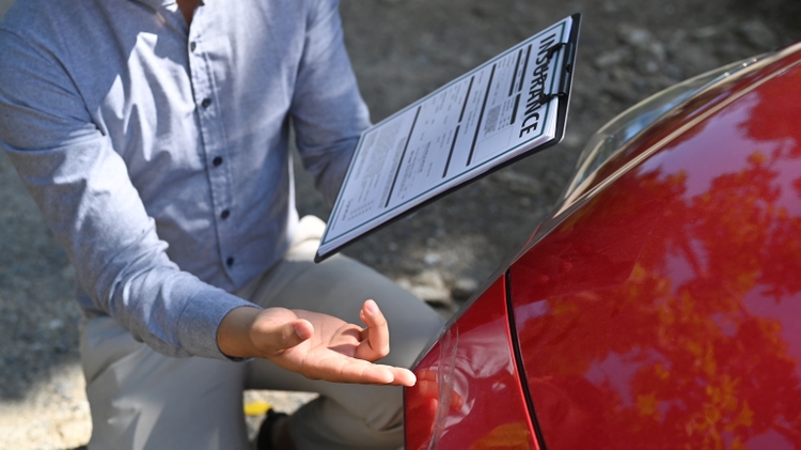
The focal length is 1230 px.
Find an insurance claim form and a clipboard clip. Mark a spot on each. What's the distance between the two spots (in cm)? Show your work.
Insurance claim form: pixel (456, 135), depth ≈ 117.9 cm
Clipboard clip: pixel (562, 73), depth ≈ 112.5 cm
Difference across the image ≈ 10.8 cm
Depth difference = 117.9 - 112.5 = 5.4 cm
Straight-line distance = √(difference across the image² + depth difference²) = √(10.8² + 5.4²) = 12.1 cm
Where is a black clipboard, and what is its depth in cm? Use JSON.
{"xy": [543, 99], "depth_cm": 109.1}
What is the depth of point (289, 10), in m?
1.306
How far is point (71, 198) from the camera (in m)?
1.177
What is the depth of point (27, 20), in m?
1.146
